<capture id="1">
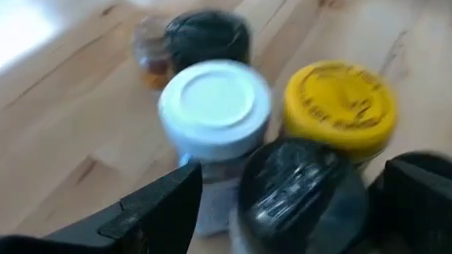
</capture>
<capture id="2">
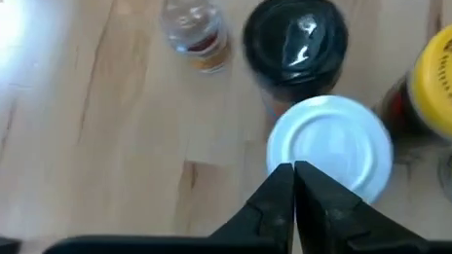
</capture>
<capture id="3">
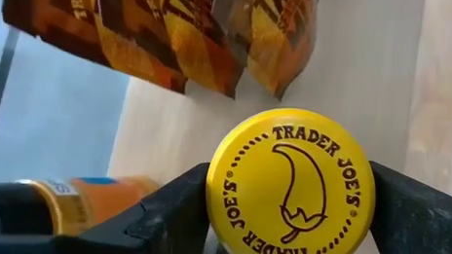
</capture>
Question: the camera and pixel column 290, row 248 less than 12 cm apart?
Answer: Yep.

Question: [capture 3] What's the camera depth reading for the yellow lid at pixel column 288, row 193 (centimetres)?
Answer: Approx. 8.3 cm.

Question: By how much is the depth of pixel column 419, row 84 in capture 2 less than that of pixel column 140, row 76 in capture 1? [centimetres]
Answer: 17.8 cm.

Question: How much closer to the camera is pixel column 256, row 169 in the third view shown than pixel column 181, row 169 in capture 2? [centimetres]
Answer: 15.4 cm.

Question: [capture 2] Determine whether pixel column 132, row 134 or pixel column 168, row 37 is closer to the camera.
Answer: Pixel column 168, row 37.

